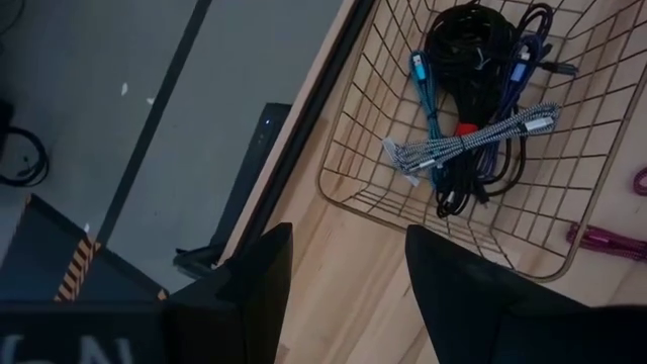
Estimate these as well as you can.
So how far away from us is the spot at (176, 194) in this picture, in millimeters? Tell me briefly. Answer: The spot at (176, 194) has a depth from the camera of 1480 millimeters.
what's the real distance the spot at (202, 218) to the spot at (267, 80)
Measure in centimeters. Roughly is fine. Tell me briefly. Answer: The distance from the spot at (202, 218) to the spot at (267, 80) is 66 centimeters.
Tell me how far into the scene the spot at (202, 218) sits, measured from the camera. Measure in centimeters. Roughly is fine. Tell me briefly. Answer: The depth of the spot at (202, 218) is 144 centimeters.
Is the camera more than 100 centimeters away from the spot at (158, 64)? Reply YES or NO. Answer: YES
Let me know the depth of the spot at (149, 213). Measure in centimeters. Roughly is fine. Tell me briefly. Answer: In camera coordinates, the spot at (149, 213) has a depth of 152 centimeters.
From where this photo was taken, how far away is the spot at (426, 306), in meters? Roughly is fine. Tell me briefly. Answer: The spot at (426, 306) appears at a camera distance of 0.09 meters.
